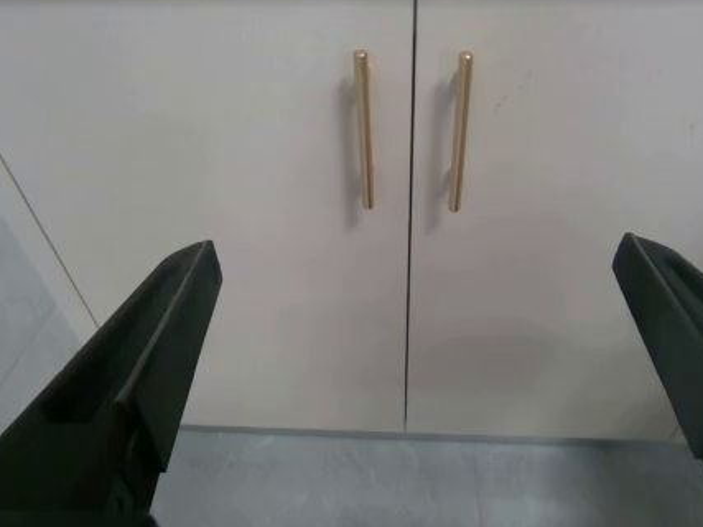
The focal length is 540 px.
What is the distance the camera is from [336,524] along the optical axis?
0.81 meters

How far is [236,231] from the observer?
0.54m

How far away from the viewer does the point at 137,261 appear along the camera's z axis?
586mm

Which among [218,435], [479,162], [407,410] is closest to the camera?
[479,162]

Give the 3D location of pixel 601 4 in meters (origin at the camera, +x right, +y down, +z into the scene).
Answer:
(0.173, -0.179, 0.364)

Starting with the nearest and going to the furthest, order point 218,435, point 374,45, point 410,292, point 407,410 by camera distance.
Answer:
point 374,45
point 410,292
point 407,410
point 218,435

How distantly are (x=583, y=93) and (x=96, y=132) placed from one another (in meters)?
0.41

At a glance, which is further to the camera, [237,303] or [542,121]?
[237,303]

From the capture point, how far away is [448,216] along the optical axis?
505 millimetres

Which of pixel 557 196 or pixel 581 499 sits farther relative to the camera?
pixel 581 499

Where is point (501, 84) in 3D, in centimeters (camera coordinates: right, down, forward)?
(11.5, -13.8, 41.1)

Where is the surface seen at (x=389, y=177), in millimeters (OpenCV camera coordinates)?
(33, -77, 480)

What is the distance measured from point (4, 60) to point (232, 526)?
68.4 centimetres

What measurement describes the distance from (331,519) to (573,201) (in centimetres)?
61.0

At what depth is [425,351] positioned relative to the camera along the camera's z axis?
65.3 centimetres

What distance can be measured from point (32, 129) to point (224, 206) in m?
0.17

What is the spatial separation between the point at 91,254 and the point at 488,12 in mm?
462

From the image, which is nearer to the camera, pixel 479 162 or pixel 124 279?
pixel 479 162

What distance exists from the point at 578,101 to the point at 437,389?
0.42 metres

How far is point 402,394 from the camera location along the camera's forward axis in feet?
2.38

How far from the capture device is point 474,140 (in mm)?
447

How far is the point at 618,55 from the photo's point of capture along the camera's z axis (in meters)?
0.39

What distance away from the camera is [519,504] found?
814mm
